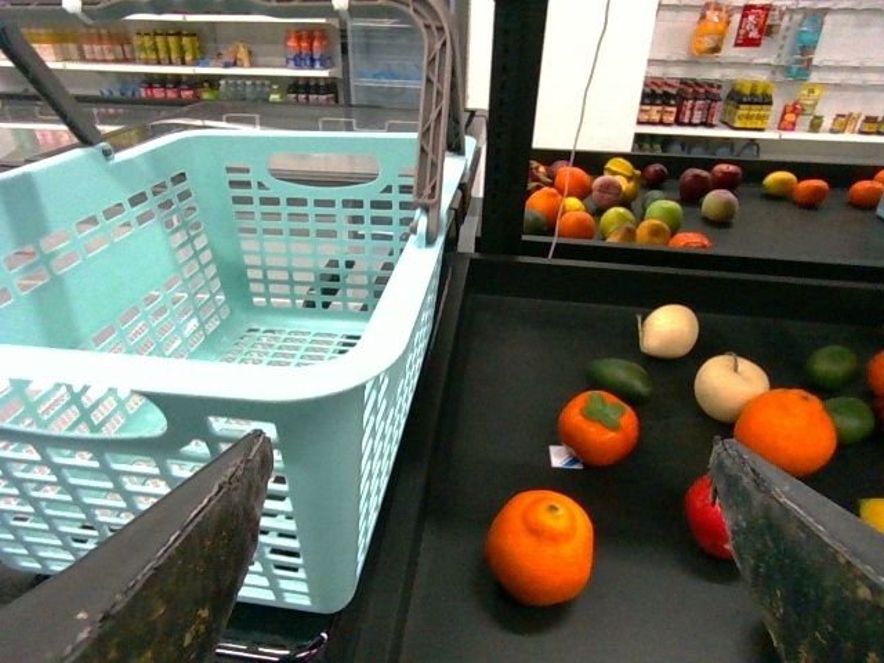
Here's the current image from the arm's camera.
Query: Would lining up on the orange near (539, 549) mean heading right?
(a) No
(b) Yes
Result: b
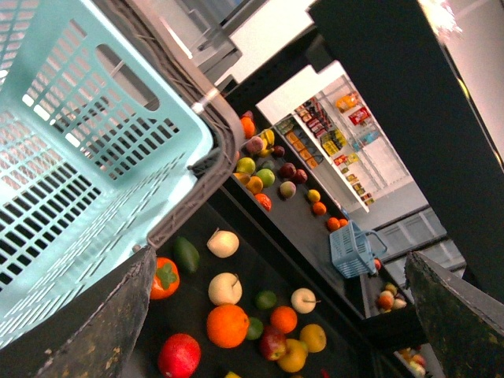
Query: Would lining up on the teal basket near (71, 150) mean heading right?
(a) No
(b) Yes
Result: a
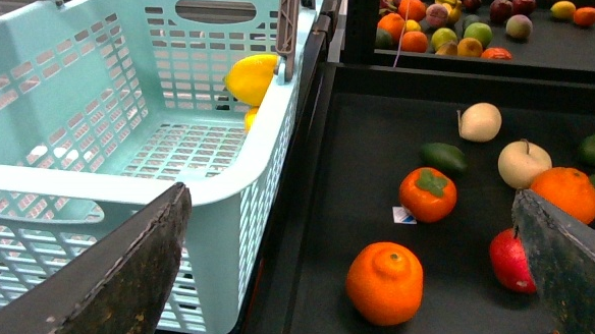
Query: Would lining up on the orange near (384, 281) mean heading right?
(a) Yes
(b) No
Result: a
